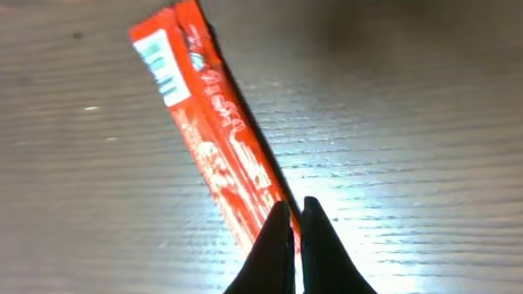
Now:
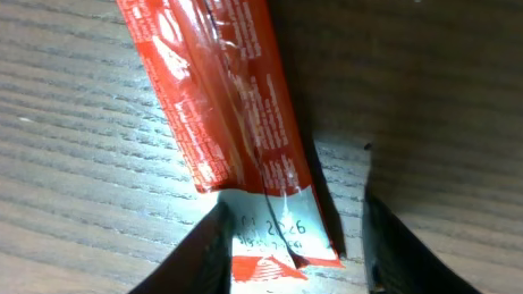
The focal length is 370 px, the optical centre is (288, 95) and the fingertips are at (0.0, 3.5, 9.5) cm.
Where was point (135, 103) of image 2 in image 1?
[216, 223]
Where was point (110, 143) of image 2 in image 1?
[206, 249]
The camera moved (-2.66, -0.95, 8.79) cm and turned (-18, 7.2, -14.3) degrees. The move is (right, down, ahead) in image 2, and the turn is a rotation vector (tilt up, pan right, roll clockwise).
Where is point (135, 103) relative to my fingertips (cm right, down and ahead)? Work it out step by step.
Same point in image 1: (216, 223)
Lens distortion: small, but the shift is too small to rely on once the turn is undone
Depth by eye ≈ 8.9 cm
Right of the camera = (x − centre x) × depth ÷ focal length = (135 − 288) × 8.9 ÷ 370 = -3.7 cm
Down from the camera = (y − centre y) × depth ÷ focal length = (103 − 95) × 8.9 ÷ 370 = 0.2 cm
Offset = (right, down, depth) − fingertips = (-3.7, 0.2, 8.9) − (0.0, 3.5, 9.5) = (-3.7, -3.3, -0.6) cm
Between the fingers? no
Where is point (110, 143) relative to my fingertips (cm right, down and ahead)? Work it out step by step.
Same point in image 1: (206, 249)
Lens distortion: small
With the camera's turn undone = (206, 249) rotated by (18, -7.2, 14.3) degrees = (142, 100)
Disparity in y = 100 − 143 = -43 px
Pixels from centre = 100 − 95 = 5 px
Depth = (focal length × move down − pixels from centre × move ahead) ÷ disparity = (370 × (-0.95) − 5 × 8.79) ÷ (-43) = (-351.5 − 43.95) ÷ (-43) = -395.45 ÷ (-43) = 9.2 cm
Right of the camera = (x − centre x) × depth ÷ focal length = (110 − 288) × 9.2 ÷ 370 = -4.4 cm
Down from the camera = (y − centre y) × depth ÷ focal length = (143 − 95) × 9.2 ÷ 370 = 1.2 cm
Offset = (right, down, depth) − fingertips = (-4.4, 1.2, 9.2) − (0.0, 3.5, 9.5) = (-4.4, -2.3, -0.3) cm
Between the fingers? no
